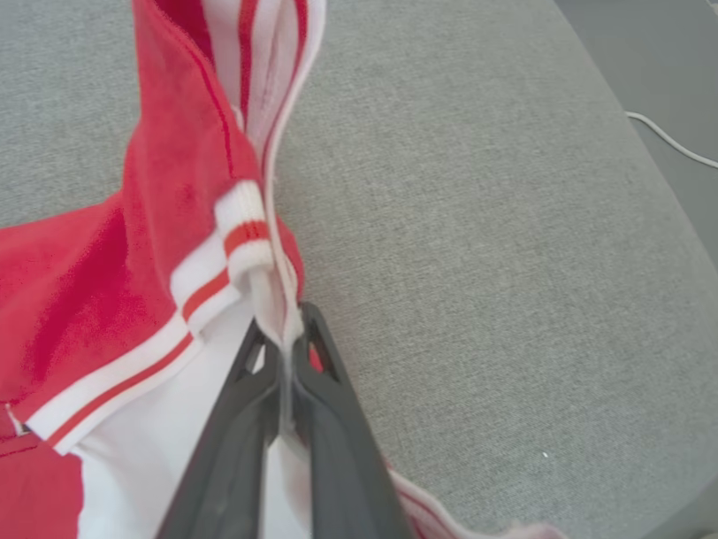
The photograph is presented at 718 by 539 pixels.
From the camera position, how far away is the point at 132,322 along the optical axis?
0.527 ft

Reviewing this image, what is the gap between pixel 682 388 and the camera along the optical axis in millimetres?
214

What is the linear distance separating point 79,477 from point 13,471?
25 mm

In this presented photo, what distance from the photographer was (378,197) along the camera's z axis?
0.212 meters

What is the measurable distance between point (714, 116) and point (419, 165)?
753 millimetres

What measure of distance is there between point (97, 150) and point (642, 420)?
27.8 cm

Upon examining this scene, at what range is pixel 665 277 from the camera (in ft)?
0.744

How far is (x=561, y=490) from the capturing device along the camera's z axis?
0.192 metres

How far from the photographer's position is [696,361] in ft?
0.722

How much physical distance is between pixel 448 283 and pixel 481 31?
151mm

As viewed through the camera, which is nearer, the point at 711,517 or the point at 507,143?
the point at 507,143

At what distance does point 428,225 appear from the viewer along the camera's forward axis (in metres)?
0.212

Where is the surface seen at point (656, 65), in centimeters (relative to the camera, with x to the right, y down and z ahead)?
(47.0, -32.3, 76.6)

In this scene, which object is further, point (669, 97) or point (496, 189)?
point (669, 97)

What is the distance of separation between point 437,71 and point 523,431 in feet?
0.604

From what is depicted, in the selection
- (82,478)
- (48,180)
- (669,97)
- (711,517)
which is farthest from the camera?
(669,97)

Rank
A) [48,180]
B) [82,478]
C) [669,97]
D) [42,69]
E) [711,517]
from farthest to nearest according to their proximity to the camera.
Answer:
[669,97] > [711,517] > [42,69] > [48,180] > [82,478]

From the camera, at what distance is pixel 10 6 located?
0.712ft

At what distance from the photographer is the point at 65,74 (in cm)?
20.4

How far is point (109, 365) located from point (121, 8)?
193mm

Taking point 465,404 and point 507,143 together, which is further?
point 507,143

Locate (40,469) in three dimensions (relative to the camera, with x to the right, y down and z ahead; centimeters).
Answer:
(-12.2, 7.6, 14.6)

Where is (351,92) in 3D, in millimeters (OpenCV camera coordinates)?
(-5, -89, 229)
